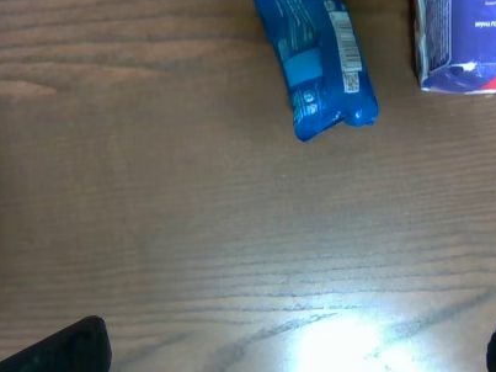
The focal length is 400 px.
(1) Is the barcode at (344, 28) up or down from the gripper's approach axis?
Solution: The gripper should go up.
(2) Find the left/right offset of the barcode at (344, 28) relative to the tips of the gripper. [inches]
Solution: Best guess: 1.1 in right.
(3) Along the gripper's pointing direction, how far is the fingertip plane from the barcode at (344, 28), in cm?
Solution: 18.2 cm or so.
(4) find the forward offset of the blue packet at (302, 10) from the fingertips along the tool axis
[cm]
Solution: 18.8 cm.
